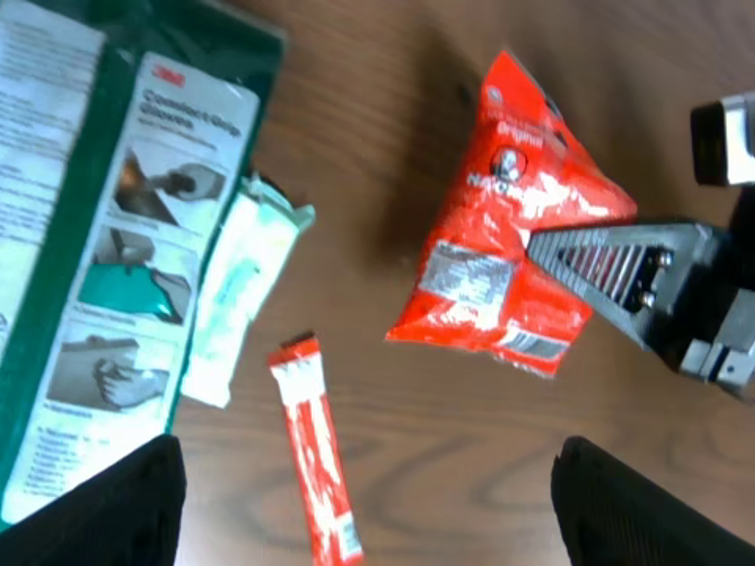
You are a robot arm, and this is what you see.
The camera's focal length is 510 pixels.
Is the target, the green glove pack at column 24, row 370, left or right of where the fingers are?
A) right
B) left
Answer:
B
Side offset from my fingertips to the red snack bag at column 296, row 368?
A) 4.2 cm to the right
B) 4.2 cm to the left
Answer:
B
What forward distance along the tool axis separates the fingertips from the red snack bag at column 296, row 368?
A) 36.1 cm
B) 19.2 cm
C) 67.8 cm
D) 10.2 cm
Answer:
B
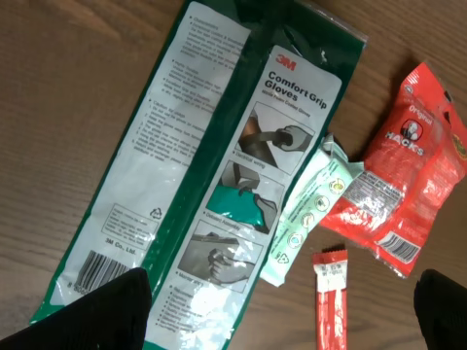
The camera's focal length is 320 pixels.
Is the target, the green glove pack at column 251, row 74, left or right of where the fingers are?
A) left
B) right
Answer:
A
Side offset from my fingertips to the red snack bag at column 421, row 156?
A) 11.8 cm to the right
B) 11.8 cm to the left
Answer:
A
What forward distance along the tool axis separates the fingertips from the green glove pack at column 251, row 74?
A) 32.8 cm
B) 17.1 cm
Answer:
B
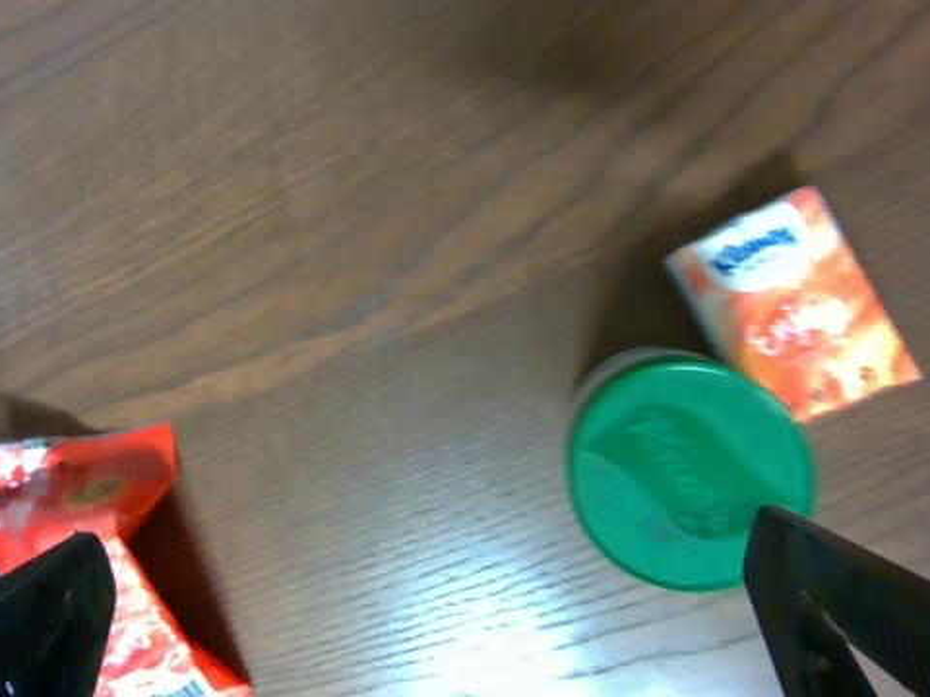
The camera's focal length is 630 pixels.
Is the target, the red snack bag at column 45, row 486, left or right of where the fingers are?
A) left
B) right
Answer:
A
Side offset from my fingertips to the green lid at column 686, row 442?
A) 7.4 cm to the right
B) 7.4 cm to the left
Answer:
A
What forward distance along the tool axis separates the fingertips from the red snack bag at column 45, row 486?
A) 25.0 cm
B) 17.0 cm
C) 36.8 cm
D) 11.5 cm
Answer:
B
